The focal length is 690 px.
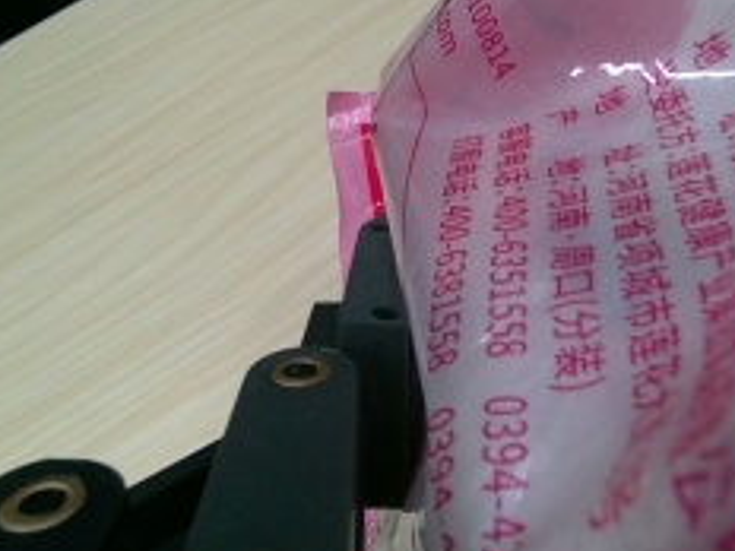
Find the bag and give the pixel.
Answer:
[723,270]

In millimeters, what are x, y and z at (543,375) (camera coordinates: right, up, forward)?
(19, -11, 72)

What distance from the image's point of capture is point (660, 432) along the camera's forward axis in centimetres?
6.3

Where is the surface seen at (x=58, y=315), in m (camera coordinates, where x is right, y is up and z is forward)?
(-0.122, -0.016, 0.286)

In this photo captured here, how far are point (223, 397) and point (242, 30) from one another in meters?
0.212

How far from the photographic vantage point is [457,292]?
0.084 metres

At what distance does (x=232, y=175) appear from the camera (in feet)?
0.984

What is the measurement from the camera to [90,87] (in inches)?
14.92

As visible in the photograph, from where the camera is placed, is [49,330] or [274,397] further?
[49,330]

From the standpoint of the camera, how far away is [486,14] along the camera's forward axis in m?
0.107

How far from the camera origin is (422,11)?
0.323 m

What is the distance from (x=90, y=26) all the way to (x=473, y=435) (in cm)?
42.1

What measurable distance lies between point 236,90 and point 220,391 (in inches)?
6.33

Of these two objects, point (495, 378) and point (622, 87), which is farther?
point (622, 87)

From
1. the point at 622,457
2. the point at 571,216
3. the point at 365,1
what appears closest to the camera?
the point at 622,457

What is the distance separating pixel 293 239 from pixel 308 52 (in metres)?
0.115

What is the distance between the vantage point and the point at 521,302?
0.080 m

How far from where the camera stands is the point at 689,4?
9.5cm
